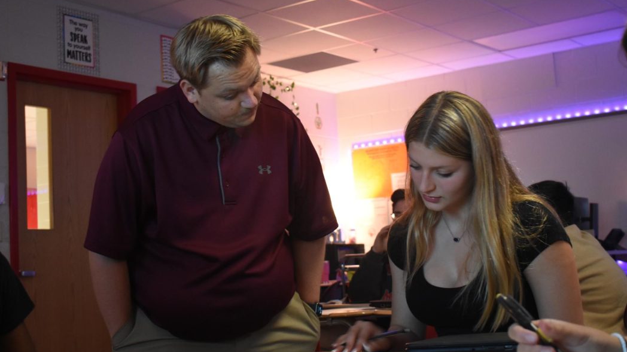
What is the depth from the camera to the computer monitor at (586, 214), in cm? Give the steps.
Opposite edges: (574, 197), (597, 238)
Physical size parallel to the image plane ≈ 42.2 cm
Size in pixels = √((597 - 574)² + (238 - 197)²) = 47 px
Focal length ≈ 790 px
Depth = focal length · physical size / size in pixels = 790 · 42.2 / 47 = 709.3 cm
